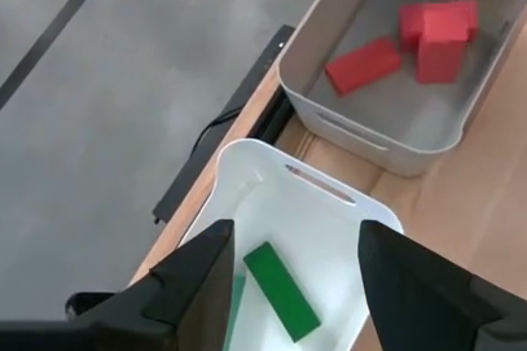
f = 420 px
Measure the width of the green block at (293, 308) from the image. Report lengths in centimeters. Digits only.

2.4

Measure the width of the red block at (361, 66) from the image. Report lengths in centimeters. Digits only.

3.1

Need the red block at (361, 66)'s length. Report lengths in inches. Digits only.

2.5

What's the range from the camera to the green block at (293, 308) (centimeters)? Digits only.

31.4

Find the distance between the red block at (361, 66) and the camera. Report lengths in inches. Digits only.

14.4

